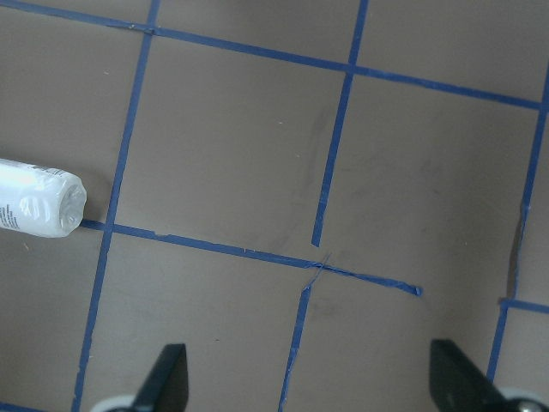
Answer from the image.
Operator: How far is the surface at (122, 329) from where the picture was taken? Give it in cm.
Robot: about 47.8 centimeters
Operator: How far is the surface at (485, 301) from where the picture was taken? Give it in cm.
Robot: about 47.8 centimeters
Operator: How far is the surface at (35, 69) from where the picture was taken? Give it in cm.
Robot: about 47.0 centimeters
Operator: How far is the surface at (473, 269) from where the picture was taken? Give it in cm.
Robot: about 47.8 centimeters
